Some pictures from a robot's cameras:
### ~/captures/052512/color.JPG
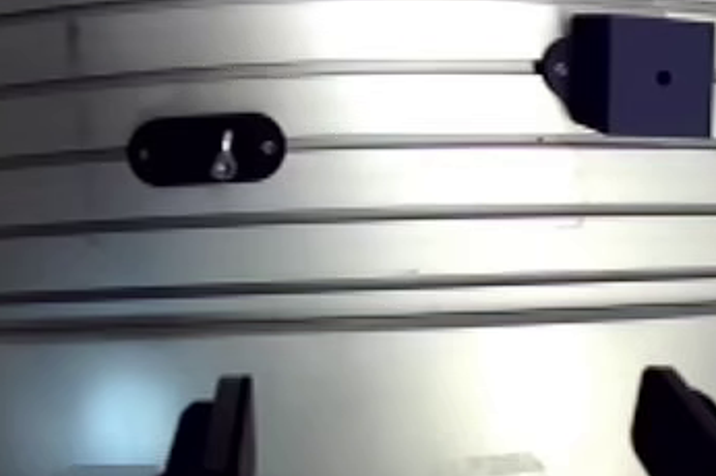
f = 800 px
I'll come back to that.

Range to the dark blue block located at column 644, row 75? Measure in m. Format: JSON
{"answer_m": 0.436}
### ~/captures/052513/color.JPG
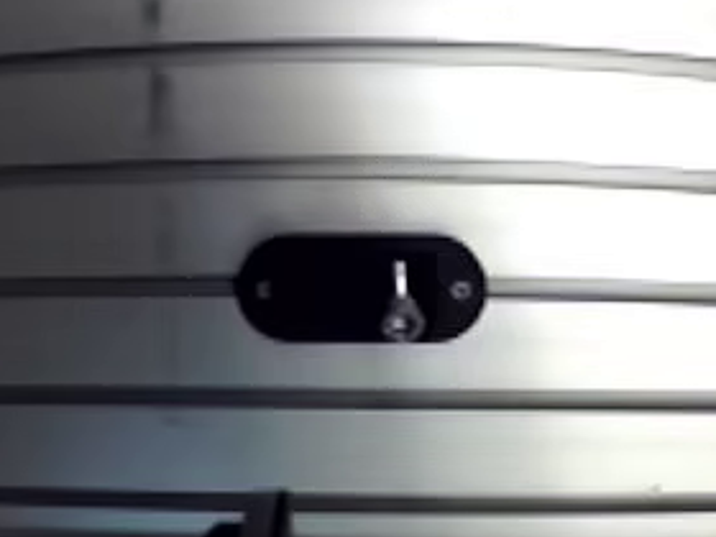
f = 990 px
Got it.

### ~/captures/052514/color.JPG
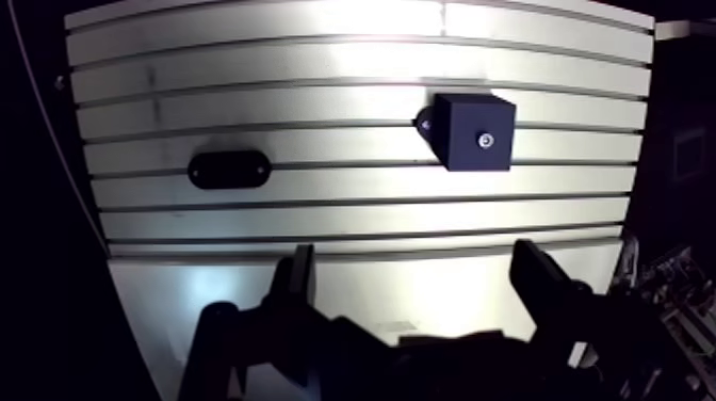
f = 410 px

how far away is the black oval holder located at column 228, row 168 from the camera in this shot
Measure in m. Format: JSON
{"answer_m": 0.471}
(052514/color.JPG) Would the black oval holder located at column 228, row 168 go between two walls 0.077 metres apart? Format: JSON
{"answer": true}
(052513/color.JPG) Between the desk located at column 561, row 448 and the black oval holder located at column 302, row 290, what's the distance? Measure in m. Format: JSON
{"answer_m": 0.137}
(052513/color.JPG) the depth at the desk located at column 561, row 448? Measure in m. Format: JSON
{"answer_m": 0.438}
